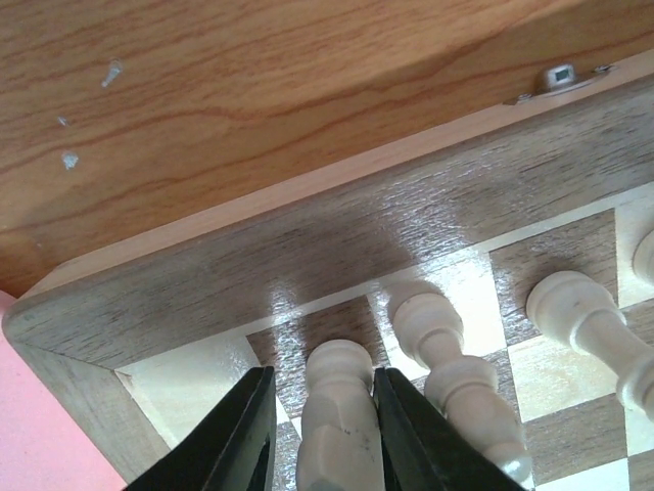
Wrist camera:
**Question:** Camera distance of the pawn at (339,455) in cm? Roughly is fine.
**Answer:** 7 centimetres.

